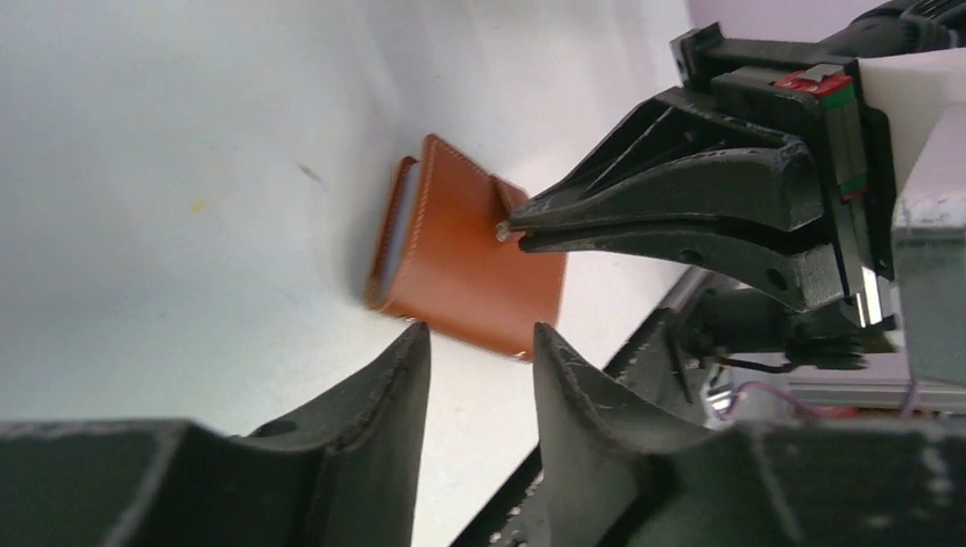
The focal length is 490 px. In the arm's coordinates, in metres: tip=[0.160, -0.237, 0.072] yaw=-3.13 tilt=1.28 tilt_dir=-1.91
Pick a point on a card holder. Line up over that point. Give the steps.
Card holder: at (453, 278)
Spot straight below the gripper: (354, 347)
Gap right in the image: about 0.030 m
Gap up in the image: about 0.029 m
Image right, in the arm's axes = (cos(yaw), sin(yaw)) = (cos(-3.13), sin(-3.13)) = (-1.000, -0.012)
Image up, in the arm's axes = (-sin(yaw), cos(yaw)) = (0.012, -1.000)
Move = gap right * image right + gap up * image up = 0.030 * (-1.000, -0.012) + 0.029 * (0.012, -1.000) = (-0.030, -0.029) m
Goal = tip + move = (0.160, -0.237) + (-0.030, -0.029) = (0.130, -0.266) m
Distance to move = sqrt((-0.030)^2 + (-0.029)^2) = 0.042 m
Lined up already (within 0.02 m)? 0.042 >= 0.02, so no
